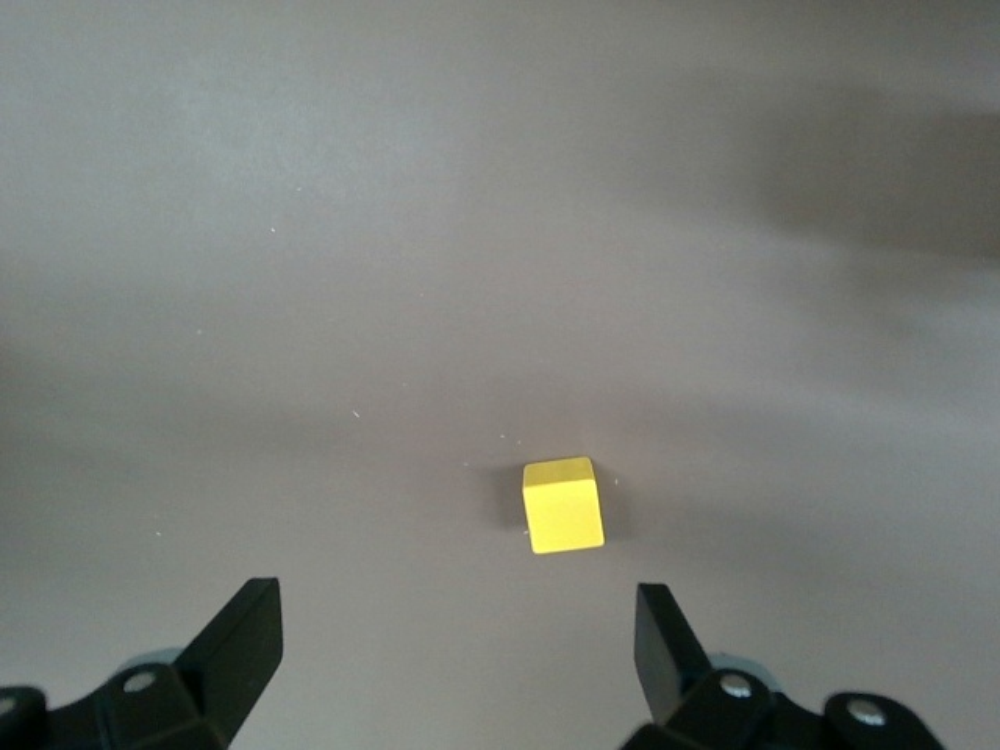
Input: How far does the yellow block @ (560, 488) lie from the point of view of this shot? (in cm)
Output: 40.2 cm.
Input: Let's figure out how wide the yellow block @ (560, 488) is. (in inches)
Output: 1.9 in.
